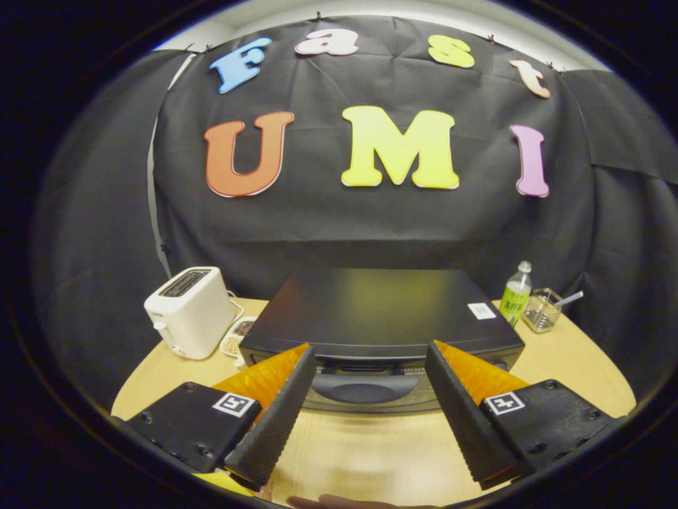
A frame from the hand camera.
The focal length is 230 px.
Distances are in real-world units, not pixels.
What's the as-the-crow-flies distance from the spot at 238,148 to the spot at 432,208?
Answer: 62.2 cm
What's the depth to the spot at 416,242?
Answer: 62.4 cm
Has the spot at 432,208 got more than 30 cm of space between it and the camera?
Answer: yes
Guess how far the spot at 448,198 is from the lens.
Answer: 58.7 cm
